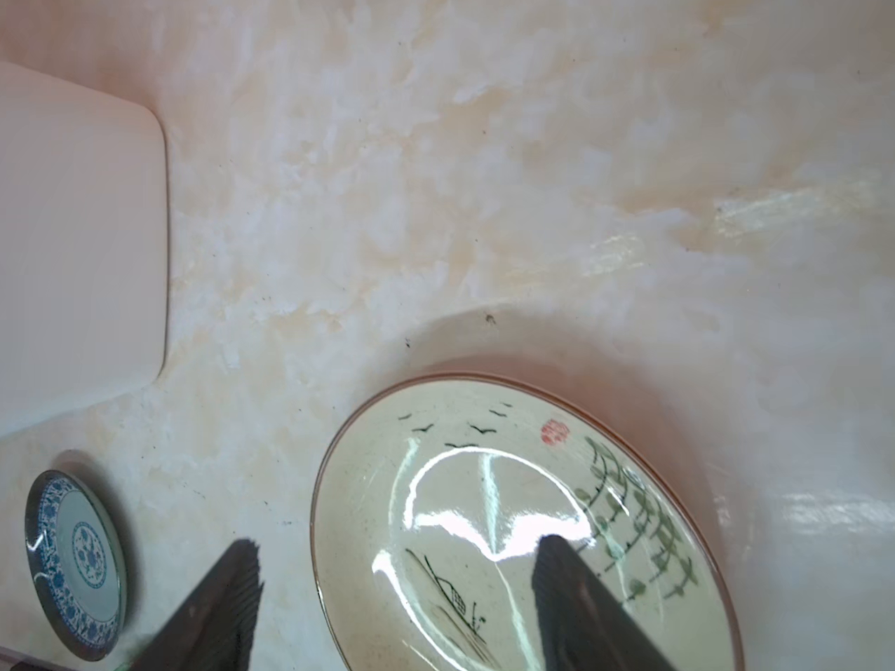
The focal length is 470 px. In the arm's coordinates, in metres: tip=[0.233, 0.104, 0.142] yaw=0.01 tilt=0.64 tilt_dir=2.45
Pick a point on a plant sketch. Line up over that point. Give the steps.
Plant sketch: pixel (627, 508)
Where the gripper would land: (531, 418)
Offset right in the picture ≈ 0.036 m
Offset up in the picture ≈ -0.027 m
Picture right, in the arm's axes = (cos(yaw), sin(yaw)) = (cos(0.01), sin(0.01)) = (1.000, 0.010)
Picture up, in the arm's axes = (-sin(yaw), cos(yaw)) = (-0.010, 1.000)
Move = offset right × picture right + offset up × picture up = 0.036 × (1.000, 0.010) + (-0.027) × (-0.010, 1.000) = (0.036, -0.027) m
Target = tip + move = (0.233, 0.104) + (0.036, -0.027) = (0.269, 0.077) m
Length of the move = √(0.036² + (-0.027)²) = 0.045 m
Already lined up (within 0.02 m)? 0.045 ≥ 0.02, so no
